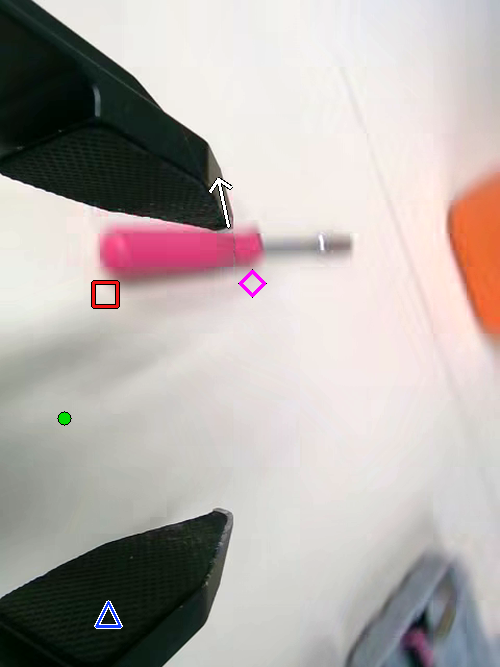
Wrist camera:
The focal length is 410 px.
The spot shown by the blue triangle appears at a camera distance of 6.5 centimeters.
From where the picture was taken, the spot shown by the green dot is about 15.9 centimeters away.
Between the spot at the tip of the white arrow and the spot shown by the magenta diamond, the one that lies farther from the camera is the spot shown by the magenta diamond.
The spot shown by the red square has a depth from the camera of 18.0 centimeters.
